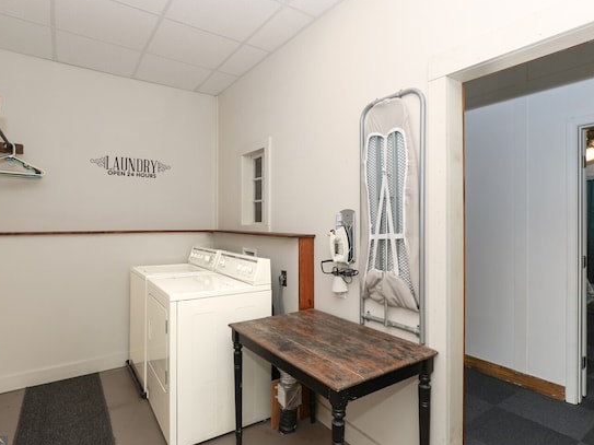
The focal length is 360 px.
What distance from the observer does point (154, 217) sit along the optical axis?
368 cm

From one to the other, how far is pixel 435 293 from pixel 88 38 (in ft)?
10.1

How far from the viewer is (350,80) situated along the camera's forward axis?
2.25 meters

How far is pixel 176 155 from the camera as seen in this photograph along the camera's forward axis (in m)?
3.81

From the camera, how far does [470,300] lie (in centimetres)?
341

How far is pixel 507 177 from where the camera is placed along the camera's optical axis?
3.18m

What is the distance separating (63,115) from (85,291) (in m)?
1.61

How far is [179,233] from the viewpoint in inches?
143

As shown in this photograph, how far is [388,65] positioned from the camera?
2008 millimetres

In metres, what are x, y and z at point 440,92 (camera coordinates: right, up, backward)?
(0.68, 0.62, -1.72)

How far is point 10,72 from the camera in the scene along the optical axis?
2.96 m

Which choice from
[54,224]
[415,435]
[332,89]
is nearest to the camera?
[415,435]

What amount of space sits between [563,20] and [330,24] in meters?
1.44

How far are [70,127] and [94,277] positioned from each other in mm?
1394

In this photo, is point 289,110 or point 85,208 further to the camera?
point 85,208

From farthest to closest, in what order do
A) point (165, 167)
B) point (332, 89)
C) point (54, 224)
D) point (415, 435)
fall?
point (165, 167), point (54, 224), point (332, 89), point (415, 435)

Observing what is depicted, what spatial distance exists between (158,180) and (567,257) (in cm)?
371

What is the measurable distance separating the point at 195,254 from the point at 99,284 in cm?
90

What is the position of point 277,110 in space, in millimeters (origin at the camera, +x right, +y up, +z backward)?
(-165, 923, -2955)

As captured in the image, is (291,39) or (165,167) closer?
(291,39)

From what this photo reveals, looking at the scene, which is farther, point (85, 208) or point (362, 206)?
point (85, 208)

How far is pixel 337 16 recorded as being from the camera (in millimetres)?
2358

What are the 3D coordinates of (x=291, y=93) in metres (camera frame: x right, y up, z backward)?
(-0.04, 1.01, -2.79)
